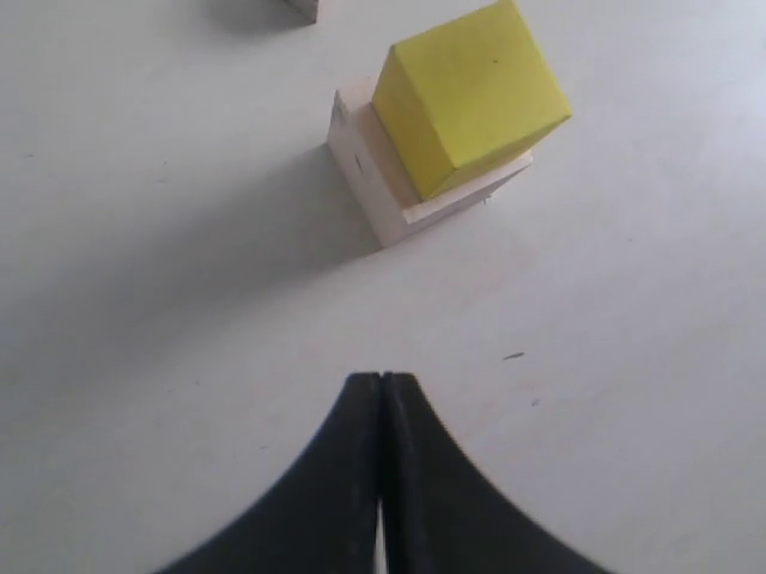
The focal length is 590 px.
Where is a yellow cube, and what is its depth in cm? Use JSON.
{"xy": [467, 96], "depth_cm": 24.9}
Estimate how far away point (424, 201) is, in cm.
29.9
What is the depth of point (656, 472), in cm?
38.1
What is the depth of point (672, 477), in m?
0.382
